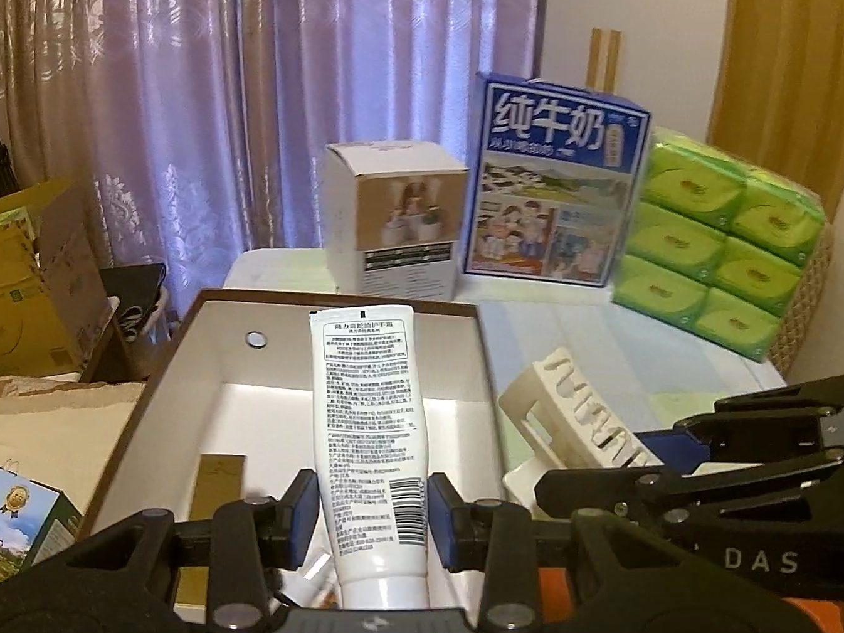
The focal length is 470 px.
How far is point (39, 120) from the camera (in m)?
1.124
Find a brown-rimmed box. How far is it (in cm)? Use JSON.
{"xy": [233, 384], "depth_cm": 46.9}
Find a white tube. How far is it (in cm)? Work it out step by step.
Position in the image: (369, 426)
Edge pixels: (315, 460), (427, 456)
Apparent span = sqrt((427 - 315)^2 + (460 - 456)^2) = 112 px
Real span ≈ 3.8 cm
Distance = focal length * real span / apparent span = 470 * 3.8 / 112 = 15.9 cm
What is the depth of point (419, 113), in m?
1.273
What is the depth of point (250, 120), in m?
1.201
